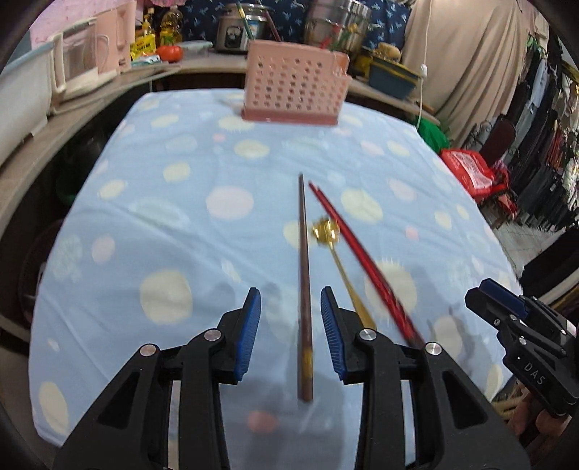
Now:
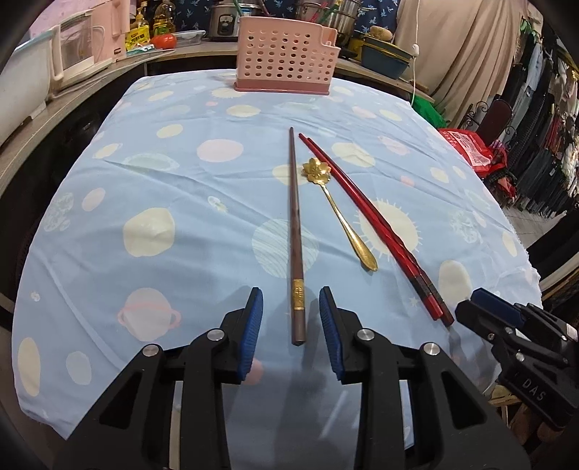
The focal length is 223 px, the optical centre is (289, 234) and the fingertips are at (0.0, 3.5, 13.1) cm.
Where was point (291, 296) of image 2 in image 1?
[301, 363]
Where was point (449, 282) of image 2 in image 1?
[443, 337]
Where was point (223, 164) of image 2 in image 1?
[234, 223]
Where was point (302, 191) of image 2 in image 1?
[312, 256]
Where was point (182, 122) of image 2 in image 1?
[190, 161]
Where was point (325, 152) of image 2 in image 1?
[334, 205]
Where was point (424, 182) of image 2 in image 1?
[428, 231]
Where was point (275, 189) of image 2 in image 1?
[286, 254]
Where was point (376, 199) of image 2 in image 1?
[381, 258]
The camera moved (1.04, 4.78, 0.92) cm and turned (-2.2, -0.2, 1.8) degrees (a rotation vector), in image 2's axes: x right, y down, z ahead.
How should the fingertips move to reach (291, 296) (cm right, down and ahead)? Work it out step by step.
In image 1: (301, 363)
Lens distortion: too large to triangulate
Estimated depth ~ 13.3 cm
Right of the camera = (x - centre x) * depth / focal length = (291 - 289) * 13.3 / 223 = 0.1 cm
Down from the camera = (y - centre y) * depth / focal length = (296 - 234) * 13.3 / 223 = 3.7 cm
From the fingertips = (right, down, depth) - fingertips = (0.1, 3.7, 13.3) - (0.0, 3.5, 13.1) = (0.1, 0.2, 0.2) cm
If I closed now, would that point be between the fingertips? yes
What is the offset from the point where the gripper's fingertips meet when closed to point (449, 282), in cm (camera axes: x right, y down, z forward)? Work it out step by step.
In image 1: (443, 337)
Lens distortion: too large to triangulate
Estimated depth ~ 15.7 cm
Right of the camera ~ 14.1 cm
Down from the camera ~ 4.2 cm
From the fingertips = (right, down, depth) - fingertips = (14.1, 4.2, 15.7) - (0.0, 3.5, 13.1) = (14.1, 0.7, 2.6) cm
If I closed now, would that point be between the fingertips? no
